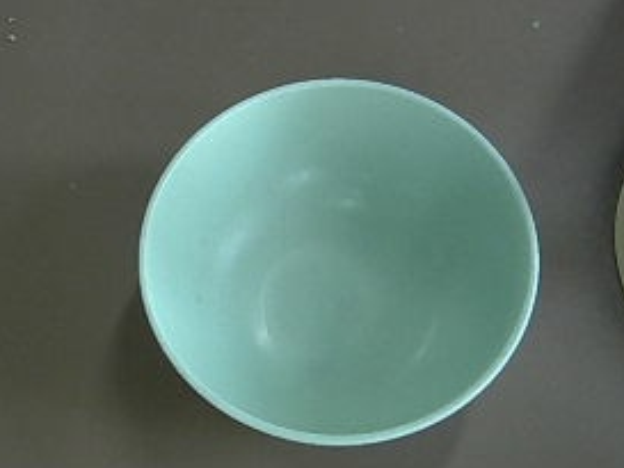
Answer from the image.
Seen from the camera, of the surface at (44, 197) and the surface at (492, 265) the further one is the surface at (44, 197).
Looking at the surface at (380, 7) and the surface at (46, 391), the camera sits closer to the surface at (46, 391).
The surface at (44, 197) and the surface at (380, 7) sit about 0.167m from each other.
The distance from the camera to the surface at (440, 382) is 0.364m.
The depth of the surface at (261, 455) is 0.393m.
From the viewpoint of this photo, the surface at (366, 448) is 0.395m away.
